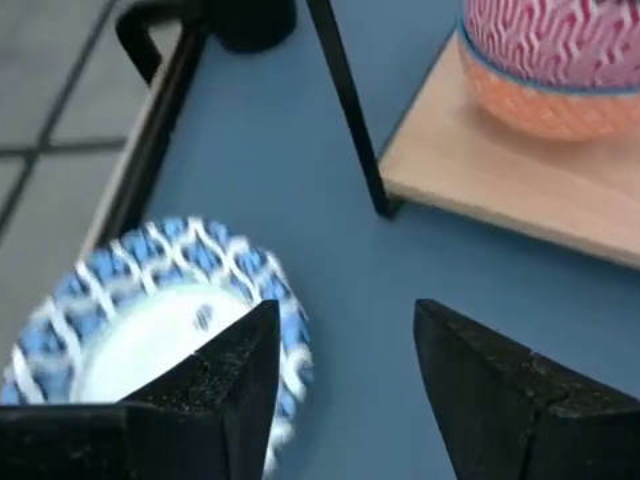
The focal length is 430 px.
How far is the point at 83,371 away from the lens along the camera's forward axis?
26.9 cm

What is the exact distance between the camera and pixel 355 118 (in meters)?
0.215

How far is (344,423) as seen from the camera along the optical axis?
0.233 meters

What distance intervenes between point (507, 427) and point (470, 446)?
15 millimetres

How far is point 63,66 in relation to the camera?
7.024ft

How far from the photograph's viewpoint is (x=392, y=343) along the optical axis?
24.9cm

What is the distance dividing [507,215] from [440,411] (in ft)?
0.526

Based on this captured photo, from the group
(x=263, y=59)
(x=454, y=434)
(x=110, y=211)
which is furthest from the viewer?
(x=263, y=59)

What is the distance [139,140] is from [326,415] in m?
0.271

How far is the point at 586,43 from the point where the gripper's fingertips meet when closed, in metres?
0.143

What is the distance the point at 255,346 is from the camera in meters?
0.078

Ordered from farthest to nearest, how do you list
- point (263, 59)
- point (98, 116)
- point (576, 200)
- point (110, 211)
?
1. point (98, 116)
2. point (263, 59)
3. point (110, 211)
4. point (576, 200)

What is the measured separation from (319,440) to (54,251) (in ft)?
5.331

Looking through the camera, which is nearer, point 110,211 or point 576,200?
point 576,200

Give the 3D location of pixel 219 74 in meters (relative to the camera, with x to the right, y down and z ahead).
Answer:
(-0.098, -0.160, 0.415)

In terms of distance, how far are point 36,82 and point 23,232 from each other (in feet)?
3.150

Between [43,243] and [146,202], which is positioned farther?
[43,243]

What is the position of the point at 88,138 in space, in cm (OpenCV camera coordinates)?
(-99.0, -43.6, 181.3)

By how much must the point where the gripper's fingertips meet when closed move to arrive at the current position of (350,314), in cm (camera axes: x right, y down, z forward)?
(1.1, 2.5, 15.4)

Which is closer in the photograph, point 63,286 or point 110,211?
point 63,286

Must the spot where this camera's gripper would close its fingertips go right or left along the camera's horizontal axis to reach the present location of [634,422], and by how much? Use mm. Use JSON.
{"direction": "right", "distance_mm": 25}

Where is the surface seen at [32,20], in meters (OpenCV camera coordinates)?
(-1.678, -1.281, 2.459)

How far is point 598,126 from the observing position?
0.198m

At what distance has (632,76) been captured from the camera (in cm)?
17.1

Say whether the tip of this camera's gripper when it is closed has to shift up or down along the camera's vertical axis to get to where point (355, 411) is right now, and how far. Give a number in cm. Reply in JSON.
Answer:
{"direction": "down", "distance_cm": 7.3}

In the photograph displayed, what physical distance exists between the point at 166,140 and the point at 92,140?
1.676 metres

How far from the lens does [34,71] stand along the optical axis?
217.7 cm
